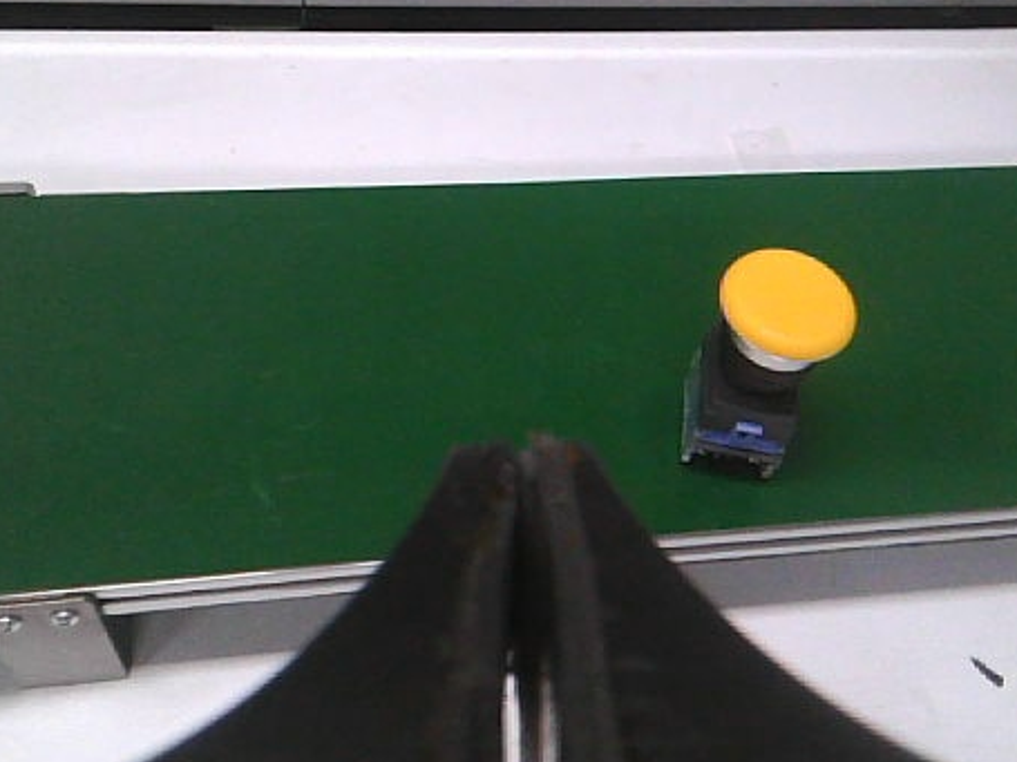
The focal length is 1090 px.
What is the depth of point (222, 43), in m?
0.548
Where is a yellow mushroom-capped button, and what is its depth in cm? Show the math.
Position in the image: (790, 305)
Endpoints: (720, 305), (854, 305)
Apparent size = 854 - 720 = 134 px
Actual size ≈ 3.7 cm
Depth = focal length · actual size / apparent size = 1090 · 3.7 / 134 = 30.1 cm
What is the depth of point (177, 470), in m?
0.334
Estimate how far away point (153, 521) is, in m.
0.323
